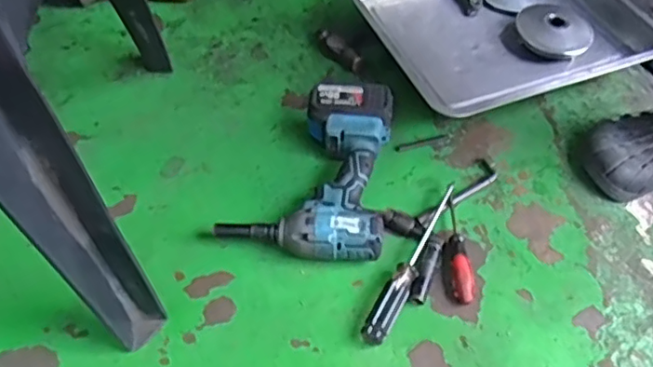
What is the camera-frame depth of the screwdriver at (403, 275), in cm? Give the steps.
Edges: (453, 186), (365, 341)
Real span across the view ≈ 21.5 cm
Span in pixels = √((453 − 365)² + (341 − 186)²) = 178 px
Focal length ≈ 590 px
Distance = focal length × real span / span in pixels = 590 × 21.5 / 178 = 71.3 cm
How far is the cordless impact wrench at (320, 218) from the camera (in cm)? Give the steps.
Edges: (213, 227), (384, 227)
Real span across the view ≈ 22.2 cm
Span in pixels = 384 − 213 = 171 px
Distance = focal length × real span / span in pixels = 590 × 22.2 / 171 = 76.6 cm
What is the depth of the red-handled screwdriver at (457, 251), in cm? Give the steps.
Edges: (447, 202), (470, 303)
Real span across the view ≈ 12.6 cm
Span in pixels = √((470 − 447)² + (303 − 202)²) = 104 px
Distance = focal length × real span / span in pixels = 590 × 12.6 / 104 = 71.5 cm
